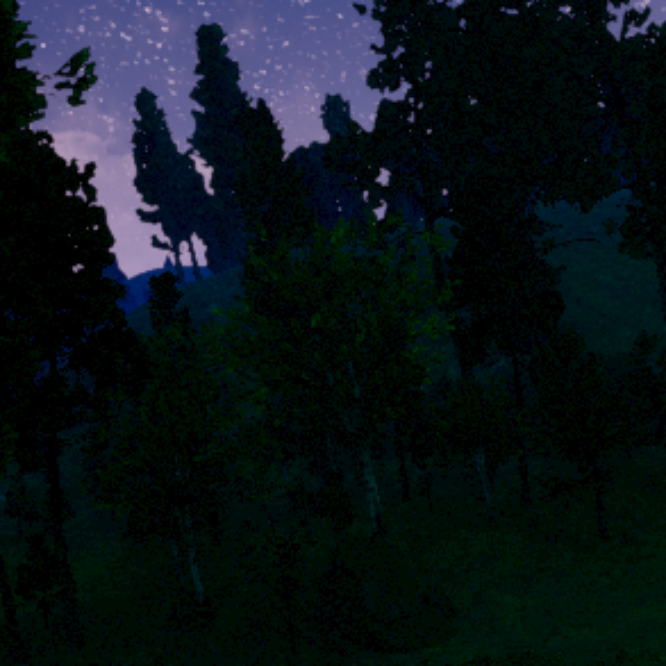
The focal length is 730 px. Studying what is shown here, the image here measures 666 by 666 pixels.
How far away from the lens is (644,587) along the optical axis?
137ft

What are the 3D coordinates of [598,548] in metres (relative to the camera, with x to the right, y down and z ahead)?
(17.48, 13.93, 47.21)

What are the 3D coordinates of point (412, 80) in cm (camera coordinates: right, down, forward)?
(846, -2648, 7401)

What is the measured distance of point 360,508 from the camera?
63345mm

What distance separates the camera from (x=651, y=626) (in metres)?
36.8

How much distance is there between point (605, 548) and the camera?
1852 inches

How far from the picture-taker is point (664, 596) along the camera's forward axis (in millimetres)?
39985

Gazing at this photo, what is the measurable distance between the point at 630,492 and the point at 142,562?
38.8 m

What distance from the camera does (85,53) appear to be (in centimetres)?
1525

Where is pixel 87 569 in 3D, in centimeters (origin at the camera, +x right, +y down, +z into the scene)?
(-1996, 1921, 6256)

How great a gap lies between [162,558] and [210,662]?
20.6 metres

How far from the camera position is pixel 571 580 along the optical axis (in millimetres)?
44002

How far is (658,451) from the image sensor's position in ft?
210

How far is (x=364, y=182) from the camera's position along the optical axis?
73.0 m
